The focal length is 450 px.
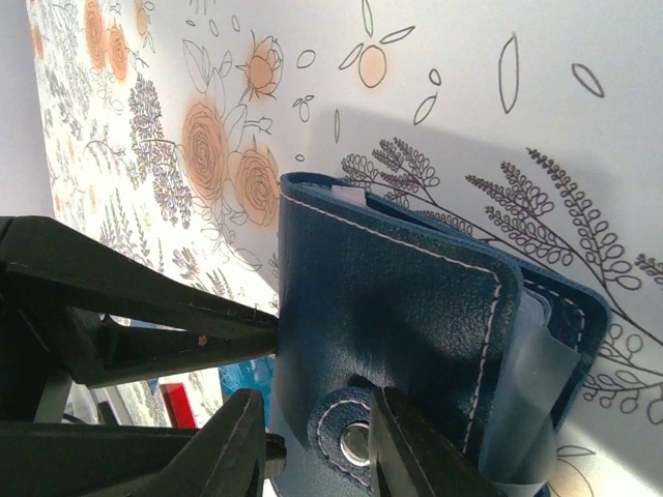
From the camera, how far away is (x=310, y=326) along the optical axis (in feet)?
0.369

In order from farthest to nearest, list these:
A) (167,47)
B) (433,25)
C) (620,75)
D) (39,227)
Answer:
(167,47) > (39,227) > (433,25) > (620,75)

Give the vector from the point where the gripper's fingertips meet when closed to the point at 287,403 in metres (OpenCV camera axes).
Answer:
(-0.011, 0.009, 0.031)

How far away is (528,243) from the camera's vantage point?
8.6 centimetres

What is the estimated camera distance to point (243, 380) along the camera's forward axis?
19.4 centimetres

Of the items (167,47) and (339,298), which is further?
(167,47)

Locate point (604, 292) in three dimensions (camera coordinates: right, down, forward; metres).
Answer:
(0.047, 0.008, 0.078)

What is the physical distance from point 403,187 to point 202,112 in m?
0.104

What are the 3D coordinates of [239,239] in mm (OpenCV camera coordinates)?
(-36, -3, 173)

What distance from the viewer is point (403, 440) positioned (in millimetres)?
69

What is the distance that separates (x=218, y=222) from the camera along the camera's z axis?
184mm

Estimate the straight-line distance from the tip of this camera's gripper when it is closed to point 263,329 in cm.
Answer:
4.4

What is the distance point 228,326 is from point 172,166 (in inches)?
4.30

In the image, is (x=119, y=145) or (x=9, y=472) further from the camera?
(x=119, y=145)

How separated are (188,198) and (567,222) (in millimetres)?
164

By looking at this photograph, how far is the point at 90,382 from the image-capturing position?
0.496ft

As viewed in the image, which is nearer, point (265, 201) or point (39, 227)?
point (39, 227)

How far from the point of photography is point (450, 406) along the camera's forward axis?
0.083m

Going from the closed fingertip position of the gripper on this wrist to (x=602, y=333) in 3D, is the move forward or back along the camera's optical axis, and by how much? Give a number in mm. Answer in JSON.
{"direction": "back", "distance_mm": 17}

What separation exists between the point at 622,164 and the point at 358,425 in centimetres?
7.4

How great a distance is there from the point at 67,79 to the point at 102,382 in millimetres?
273

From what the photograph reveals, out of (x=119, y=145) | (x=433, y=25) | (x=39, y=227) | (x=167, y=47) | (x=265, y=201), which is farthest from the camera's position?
(x=119, y=145)

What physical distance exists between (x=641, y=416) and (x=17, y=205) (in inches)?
23.93

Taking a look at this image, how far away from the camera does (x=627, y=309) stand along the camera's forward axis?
0.076 meters

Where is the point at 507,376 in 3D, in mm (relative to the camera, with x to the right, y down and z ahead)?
(31, 23, 79)

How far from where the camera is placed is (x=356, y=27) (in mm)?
107

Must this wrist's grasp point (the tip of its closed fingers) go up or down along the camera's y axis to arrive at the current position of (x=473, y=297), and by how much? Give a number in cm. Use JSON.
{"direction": "up", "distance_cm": 2.6}
